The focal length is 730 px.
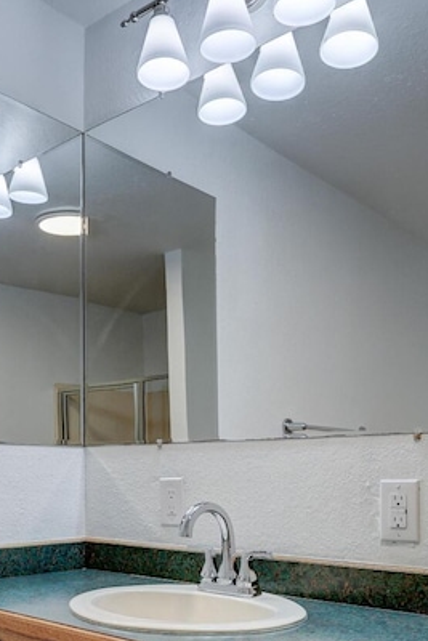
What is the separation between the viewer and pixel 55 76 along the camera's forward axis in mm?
2198

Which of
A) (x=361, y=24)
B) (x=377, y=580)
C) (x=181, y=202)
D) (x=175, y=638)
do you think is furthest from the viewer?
(x=181, y=202)

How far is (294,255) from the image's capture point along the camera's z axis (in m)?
1.70

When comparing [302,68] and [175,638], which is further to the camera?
[302,68]

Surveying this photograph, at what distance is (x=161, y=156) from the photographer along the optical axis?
204cm

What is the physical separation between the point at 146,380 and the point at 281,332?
1.46ft

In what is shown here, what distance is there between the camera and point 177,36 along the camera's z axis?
1923 mm

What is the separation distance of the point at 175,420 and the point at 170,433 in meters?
0.04

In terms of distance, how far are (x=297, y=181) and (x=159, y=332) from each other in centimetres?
52

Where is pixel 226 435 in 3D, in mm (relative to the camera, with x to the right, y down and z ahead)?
(30, 274, 1719)

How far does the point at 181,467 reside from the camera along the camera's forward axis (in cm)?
178

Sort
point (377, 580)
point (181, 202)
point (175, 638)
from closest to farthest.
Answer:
point (175, 638) → point (377, 580) → point (181, 202)

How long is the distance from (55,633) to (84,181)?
1373 millimetres

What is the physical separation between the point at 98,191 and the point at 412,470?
4.01ft

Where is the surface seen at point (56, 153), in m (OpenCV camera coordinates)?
(-0.44, -0.44, 2.18)

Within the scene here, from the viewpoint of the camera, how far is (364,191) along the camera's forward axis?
1.61m

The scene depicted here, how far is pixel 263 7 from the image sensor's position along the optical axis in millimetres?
1834

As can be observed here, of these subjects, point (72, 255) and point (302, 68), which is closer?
point (302, 68)

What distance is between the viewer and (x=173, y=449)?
5.98 feet

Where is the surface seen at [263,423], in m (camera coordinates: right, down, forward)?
(0.11, 0.24, 1.66)

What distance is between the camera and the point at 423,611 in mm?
1305

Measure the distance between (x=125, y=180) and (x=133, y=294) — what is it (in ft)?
1.04
